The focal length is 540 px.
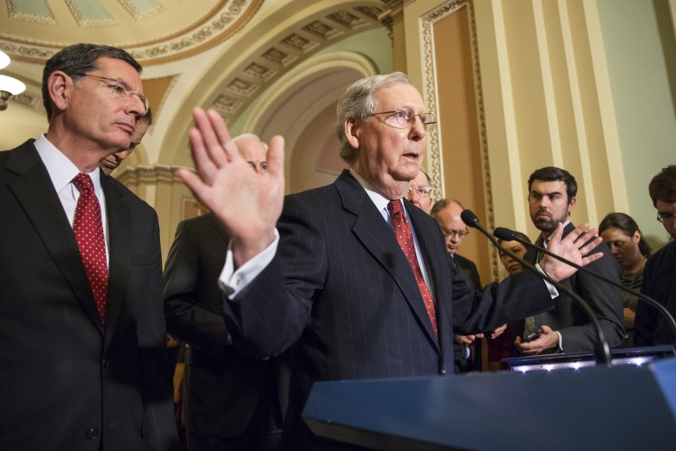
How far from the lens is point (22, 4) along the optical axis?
891cm

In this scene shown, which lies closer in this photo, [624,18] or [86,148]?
[86,148]

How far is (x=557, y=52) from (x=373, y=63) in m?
3.43

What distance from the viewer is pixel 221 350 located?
1.84m

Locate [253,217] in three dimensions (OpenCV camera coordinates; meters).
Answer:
(-0.15, -0.01, 0.95)

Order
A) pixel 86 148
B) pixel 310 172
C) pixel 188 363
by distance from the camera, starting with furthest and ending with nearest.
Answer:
pixel 310 172 > pixel 188 363 > pixel 86 148

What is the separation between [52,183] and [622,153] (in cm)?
353

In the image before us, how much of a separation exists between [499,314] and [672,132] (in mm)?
2685

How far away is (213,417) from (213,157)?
4.07 ft

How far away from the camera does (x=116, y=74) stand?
1.59m

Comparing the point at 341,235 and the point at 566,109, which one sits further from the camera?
the point at 566,109

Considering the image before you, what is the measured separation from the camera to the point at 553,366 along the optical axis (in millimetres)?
990

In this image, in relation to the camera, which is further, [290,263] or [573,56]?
[573,56]

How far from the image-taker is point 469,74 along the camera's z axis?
4.57 meters

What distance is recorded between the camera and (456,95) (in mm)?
4605

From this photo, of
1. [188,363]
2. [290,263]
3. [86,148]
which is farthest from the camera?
[188,363]

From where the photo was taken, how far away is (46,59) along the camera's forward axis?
30.8 ft

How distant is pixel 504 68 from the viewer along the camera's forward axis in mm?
4238

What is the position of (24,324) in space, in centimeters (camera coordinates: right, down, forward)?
(-69, 22, 118)

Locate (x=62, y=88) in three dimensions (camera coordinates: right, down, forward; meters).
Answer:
(-0.79, -0.39, 1.55)

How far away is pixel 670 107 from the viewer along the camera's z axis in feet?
11.7

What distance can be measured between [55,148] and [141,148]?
870cm

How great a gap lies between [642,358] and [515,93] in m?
3.52
